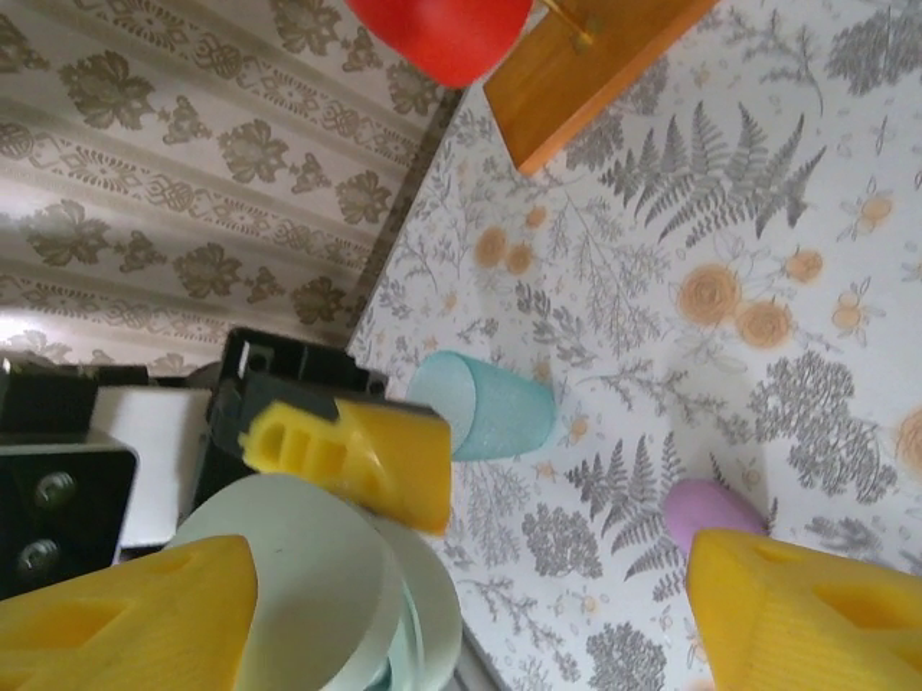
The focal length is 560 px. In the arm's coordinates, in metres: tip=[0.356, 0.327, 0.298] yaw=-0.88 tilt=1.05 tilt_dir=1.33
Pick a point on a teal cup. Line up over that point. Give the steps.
Teal cup: at (481, 405)
Going straight down, the gripper lands at: (871, 536)
Offset right in the picture ≈ -0.178 m
Offset up in the picture ≈ 0.085 m
Picture right, in the arm's axes = (cos(yaw), sin(yaw)) = (cos(-0.88), sin(-0.88)) = (0.637, -0.771)
Picture up, in the arm's axes = (-sin(yaw), cos(yaw)) = (0.771, 0.637)
Move = offset right × picture right + offset up × picture up = -0.178 × (0.637, -0.771) + 0.085 × (0.771, 0.637) = (-0.048, 0.191) m
Target = tip + move = (0.356, 0.327) + (-0.048, 0.191) = (0.308, 0.518) m
Length of the move = √((-0.048)² + 0.191²) = 0.197 m
Already lined up (within 0.02 m)? 0.197 ≥ 0.02, so no
